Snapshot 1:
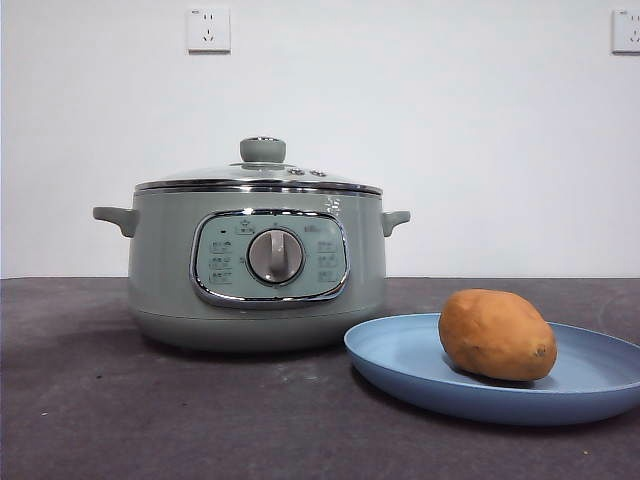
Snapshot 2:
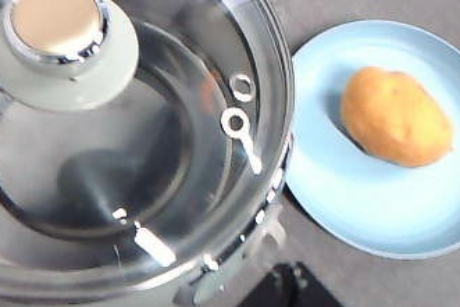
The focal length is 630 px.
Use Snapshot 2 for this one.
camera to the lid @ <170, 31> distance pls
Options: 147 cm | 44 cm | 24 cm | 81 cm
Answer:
44 cm
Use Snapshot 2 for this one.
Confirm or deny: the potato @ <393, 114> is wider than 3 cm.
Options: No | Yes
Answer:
Yes
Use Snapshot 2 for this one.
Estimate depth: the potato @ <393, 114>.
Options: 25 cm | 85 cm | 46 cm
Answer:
46 cm
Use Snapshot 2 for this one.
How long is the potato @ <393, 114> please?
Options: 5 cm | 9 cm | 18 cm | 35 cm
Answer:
9 cm
